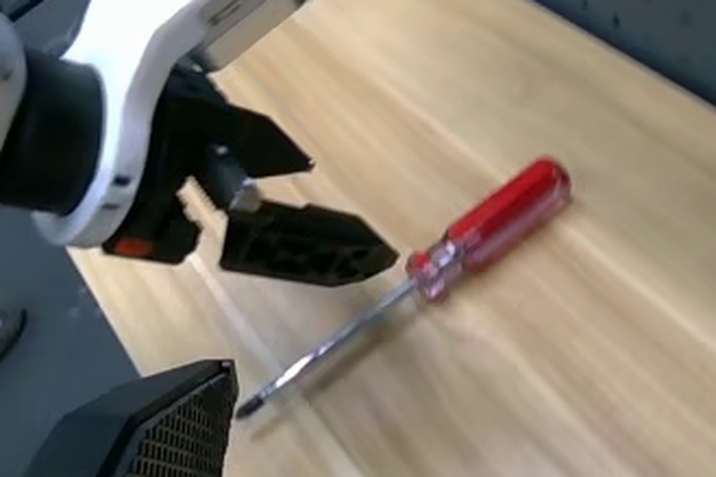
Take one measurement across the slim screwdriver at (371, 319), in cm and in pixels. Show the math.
Real size ≈ 18.0 cm
Endpoints: (242, 417), (566, 172)
Size in the image = sqrt((566 - 242)^2 + (417 - 172)^2) = 406 px
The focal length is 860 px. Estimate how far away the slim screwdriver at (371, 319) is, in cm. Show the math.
Distance = focal length * real size / size in the image = 860 * 18.0 / 406 = 38.1 cm
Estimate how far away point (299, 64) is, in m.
0.529
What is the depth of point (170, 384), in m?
0.090
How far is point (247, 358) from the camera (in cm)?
39.0
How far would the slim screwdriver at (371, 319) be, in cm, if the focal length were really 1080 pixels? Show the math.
Distance = focal length * real size / size in the image = 1080 * 18.0 / 406 = 47.9 cm
